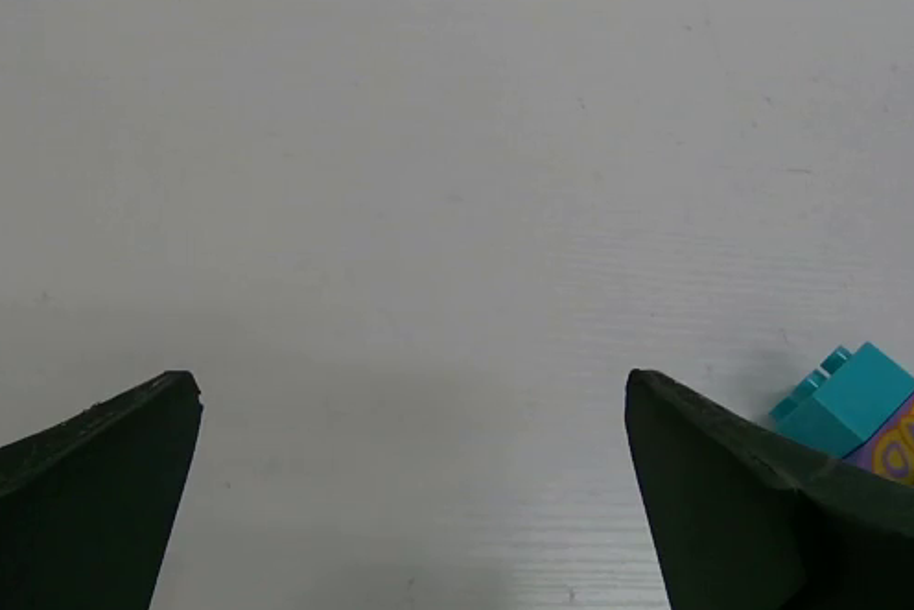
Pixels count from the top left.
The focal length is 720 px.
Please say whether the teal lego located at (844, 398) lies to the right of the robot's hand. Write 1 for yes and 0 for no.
1
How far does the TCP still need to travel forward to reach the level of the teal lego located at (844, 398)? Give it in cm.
Roughly 3.0 centimetres.
